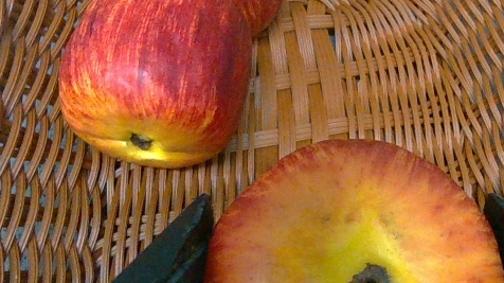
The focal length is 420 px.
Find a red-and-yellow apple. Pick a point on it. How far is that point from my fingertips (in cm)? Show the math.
Where the fingertips would meet: at (339, 201), depth ≈ 10.2 cm
Red-and-yellow apple: at (356, 259), depth ≈ 7.7 cm
Ahead = object depth - fingertip depth = 7.7 - 10.2 = -2.5 cm
Right of the fingertips ≈ 0.1 cm
Down from the fingertips ≈ 0.5 cm
Distance = sqrt(ahead^2 + right^2 + down^2) = sqrt((-2.5)^2 + 0.1^2 + 0.5^2) = 2.6 cm
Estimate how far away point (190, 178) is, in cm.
18.3
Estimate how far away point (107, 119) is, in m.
0.136
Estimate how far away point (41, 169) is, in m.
0.153
